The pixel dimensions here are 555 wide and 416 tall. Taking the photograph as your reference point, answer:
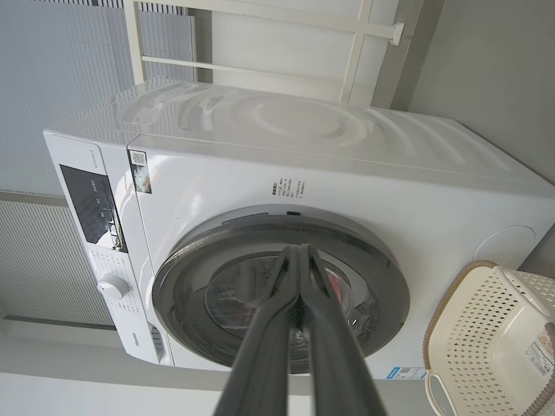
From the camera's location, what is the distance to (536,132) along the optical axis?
534mm

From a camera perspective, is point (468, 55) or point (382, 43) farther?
point (382, 43)

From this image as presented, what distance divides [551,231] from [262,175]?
52.1cm

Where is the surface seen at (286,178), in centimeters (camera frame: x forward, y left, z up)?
(42.1, -1.2, 4.3)

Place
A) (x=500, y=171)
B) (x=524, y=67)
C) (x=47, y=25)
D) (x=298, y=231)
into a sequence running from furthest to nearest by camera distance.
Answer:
(x=47, y=25) → (x=524, y=67) → (x=500, y=171) → (x=298, y=231)

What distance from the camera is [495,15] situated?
69.1 centimetres

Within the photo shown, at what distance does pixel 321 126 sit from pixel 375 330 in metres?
0.434

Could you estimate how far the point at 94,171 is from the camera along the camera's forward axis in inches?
17.14

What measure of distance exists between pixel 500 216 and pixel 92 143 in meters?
0.635

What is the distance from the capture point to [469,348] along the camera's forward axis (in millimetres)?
558

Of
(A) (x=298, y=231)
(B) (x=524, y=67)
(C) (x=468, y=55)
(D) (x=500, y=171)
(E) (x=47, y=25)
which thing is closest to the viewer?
(A) (x=298, y=231)

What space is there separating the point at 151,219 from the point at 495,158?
661 millimetres

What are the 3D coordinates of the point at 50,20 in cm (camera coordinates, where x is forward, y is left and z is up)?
(112.9, 87.5, 72.3)

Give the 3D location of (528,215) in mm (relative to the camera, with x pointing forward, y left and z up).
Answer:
(436, -411, -11)

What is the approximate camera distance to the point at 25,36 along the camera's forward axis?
1.160 meters

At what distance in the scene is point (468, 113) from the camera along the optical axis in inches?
29.55

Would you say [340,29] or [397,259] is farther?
[340,29]

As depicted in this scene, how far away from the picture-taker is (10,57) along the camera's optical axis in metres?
1.200

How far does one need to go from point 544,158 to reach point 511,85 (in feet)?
0.681

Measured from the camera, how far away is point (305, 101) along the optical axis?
791mm

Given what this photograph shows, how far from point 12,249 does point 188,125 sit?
1.976m

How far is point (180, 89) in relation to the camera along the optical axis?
74.3cm

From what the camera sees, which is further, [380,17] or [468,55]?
[380,17]
